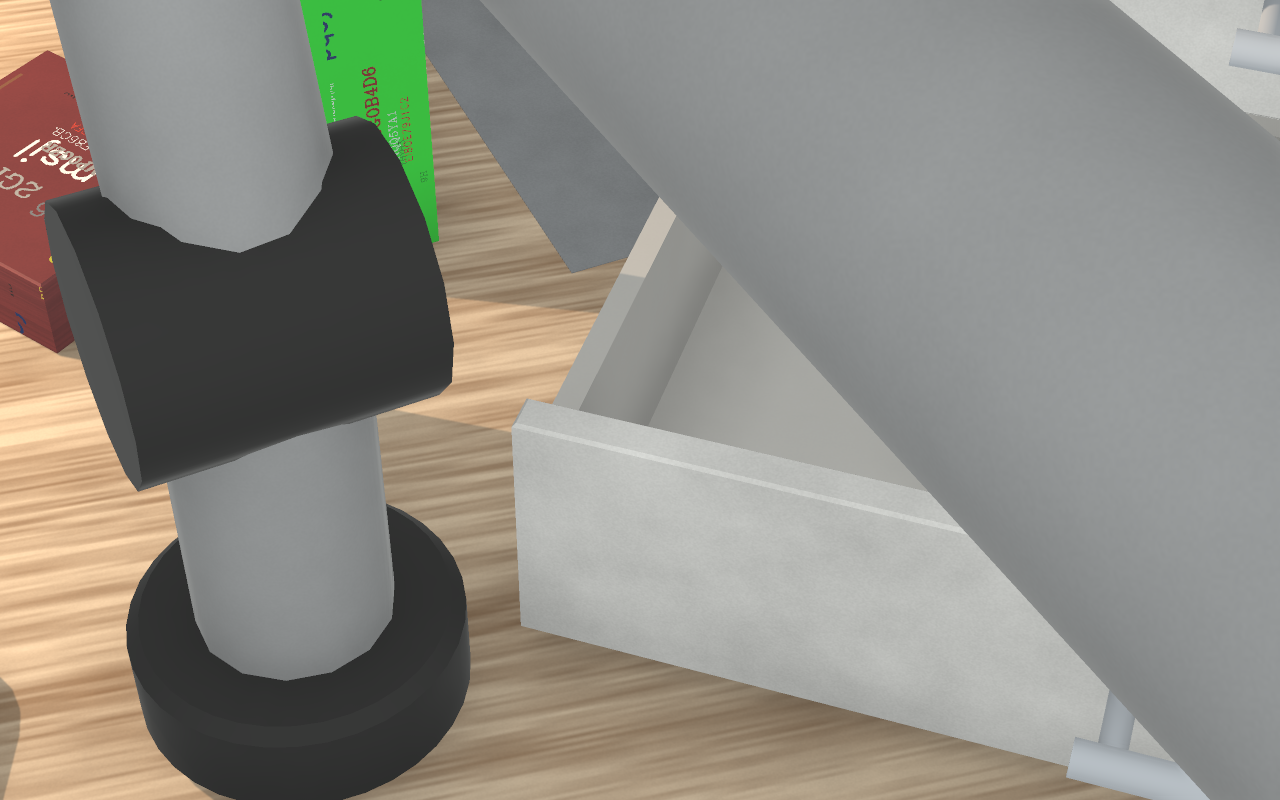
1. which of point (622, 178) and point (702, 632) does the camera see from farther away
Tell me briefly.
The more distant is point (622, 178).
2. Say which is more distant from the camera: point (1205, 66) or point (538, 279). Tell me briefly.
Point (538, 279) is further.
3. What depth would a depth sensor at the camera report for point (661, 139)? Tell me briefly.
I'd say 10.6 inches.
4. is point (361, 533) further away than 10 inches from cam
Yep.
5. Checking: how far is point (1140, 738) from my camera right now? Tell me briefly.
Depth: 23.4 inches.
